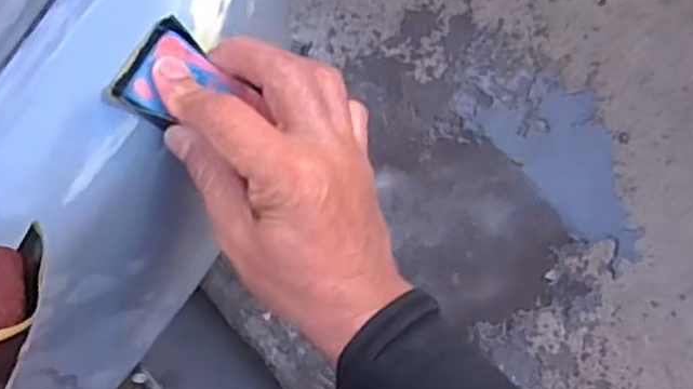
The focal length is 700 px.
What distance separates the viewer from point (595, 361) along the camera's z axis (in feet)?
3.912

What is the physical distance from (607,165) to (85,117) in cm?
113.0

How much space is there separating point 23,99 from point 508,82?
44.93 inches

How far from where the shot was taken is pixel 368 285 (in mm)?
323

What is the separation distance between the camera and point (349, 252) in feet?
1.041

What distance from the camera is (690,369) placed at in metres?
1.158

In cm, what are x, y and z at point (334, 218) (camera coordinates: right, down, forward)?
(-0.3, 1.1, 30.8)

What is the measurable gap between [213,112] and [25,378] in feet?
0.613

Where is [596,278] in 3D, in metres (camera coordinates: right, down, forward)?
(0.461, 0.153, 1.228)

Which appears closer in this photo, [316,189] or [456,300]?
[316,189]

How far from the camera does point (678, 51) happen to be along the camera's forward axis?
51.79 inches

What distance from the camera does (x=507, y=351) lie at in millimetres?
1213

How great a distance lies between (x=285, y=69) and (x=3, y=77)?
0.118 metres

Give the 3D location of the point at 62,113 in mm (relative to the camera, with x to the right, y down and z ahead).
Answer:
(-122, -33, 339)

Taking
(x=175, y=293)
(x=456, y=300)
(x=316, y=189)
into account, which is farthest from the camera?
(x=456, y=300)

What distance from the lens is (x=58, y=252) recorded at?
34.7cm

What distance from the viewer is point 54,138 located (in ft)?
1.112

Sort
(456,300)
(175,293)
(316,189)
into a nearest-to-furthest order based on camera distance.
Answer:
(316,189)
(175,293)
(456,300)

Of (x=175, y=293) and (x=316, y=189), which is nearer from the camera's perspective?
(x=316, y=189)

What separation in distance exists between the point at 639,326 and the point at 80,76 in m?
1.098

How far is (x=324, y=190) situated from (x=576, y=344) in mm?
1032

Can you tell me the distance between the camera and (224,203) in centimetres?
32.6
